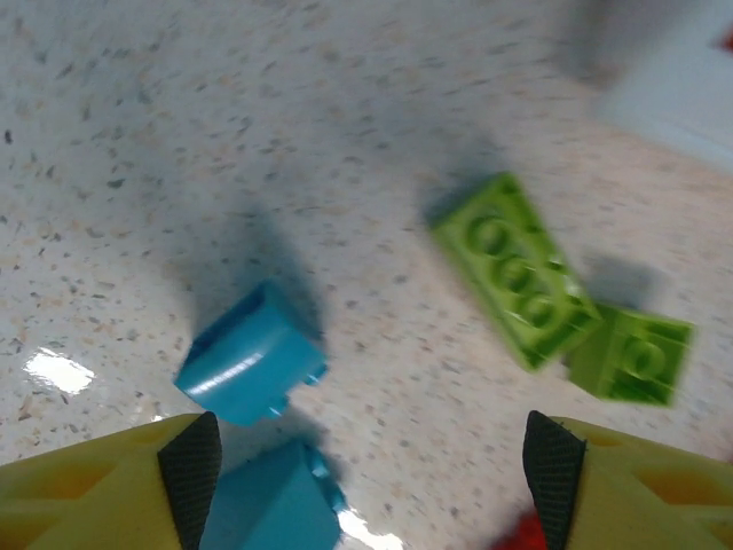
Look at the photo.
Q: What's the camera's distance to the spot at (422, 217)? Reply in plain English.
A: In this image, the depth of the spot at (422, 217) is roughly 15.0 cm.
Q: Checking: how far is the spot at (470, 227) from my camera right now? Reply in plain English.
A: The spot at (470, 227) lies at roughly 14.3 cm from the camera.
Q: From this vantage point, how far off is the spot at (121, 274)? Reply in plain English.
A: In camera coordinates, the spot at (121, 274) has a depth of 13.3 cm.
